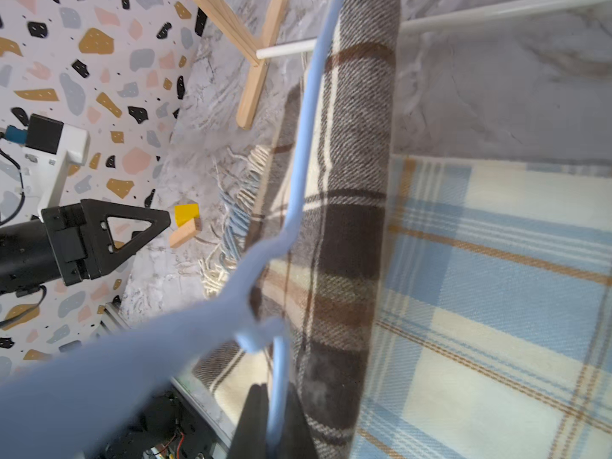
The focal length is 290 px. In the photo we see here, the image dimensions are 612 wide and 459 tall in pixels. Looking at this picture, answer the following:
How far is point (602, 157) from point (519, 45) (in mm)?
124

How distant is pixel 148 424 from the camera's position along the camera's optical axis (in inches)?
15.24

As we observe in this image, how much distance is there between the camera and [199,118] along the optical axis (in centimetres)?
55.3

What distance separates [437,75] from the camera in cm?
34.1

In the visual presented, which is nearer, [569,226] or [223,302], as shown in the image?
[223,302]

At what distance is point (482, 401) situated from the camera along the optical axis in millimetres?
263

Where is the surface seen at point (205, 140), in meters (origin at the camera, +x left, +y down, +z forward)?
(0.195, -0.159, 0.532)

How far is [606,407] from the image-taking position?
0.232 m

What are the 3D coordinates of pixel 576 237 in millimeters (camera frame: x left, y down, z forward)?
(-214, 6, 257)

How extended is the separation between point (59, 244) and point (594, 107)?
465 mm

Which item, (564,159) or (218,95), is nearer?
(564,159)

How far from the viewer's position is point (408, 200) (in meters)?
0.323

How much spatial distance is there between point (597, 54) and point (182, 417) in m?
0.626

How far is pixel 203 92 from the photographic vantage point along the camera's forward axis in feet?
1.833

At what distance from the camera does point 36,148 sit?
23.1 cm

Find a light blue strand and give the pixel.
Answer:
(306,126)

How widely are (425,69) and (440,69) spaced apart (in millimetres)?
16

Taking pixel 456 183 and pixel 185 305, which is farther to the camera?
pixel 185 305
